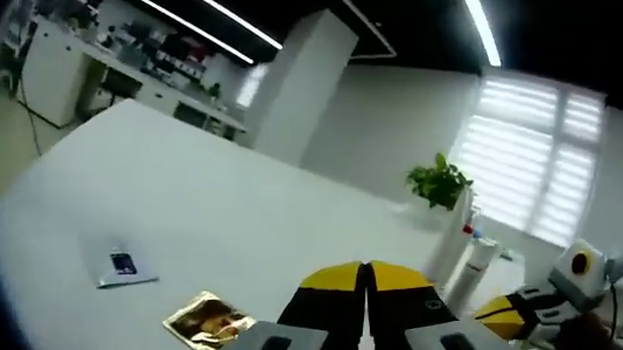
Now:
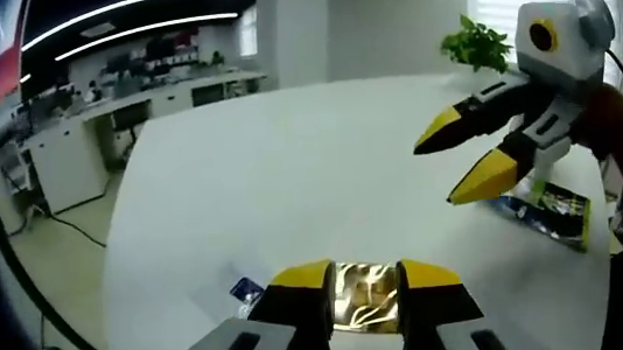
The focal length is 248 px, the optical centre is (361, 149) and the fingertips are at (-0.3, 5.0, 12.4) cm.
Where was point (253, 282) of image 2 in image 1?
[132, 262]
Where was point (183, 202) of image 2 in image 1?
[119, 176]
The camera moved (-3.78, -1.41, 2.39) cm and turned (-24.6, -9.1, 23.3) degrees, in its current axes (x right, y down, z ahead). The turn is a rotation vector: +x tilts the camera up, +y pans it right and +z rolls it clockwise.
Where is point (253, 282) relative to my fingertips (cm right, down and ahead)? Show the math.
In image 1: (132, 262)
Lens distortion: too large to triangulate
Estimated depth ≈ 16.1 cm
Right of the camera ≈ -8.5 cm
Down from the camera ≈ 10.5 cm
Offset = (right, down, depth) − fingertips = (-8.5, 10.5, 16.1) − (-0.3, 5.0, 12.4) = (-8.2, 5.5, 3.7) cm
Is that point where the fingertips would close? no
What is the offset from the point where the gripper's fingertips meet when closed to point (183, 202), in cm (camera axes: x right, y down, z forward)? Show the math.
In image 1: (119, 176)
Lens distortion: too large to triangulate
Estimated depth ≈ 25.2 cm
Right of the camera ≈ -22.8 cm
Down from the camera ≈ 6.8 cm
Offset = (right, down, depth) − fingertips = (-22.8, 6.8, 25.2) − (-0.3, 5.0, 12.4) = (-22.5, 1.8, 12.8) cm
Is that point where the fingertips would close? no
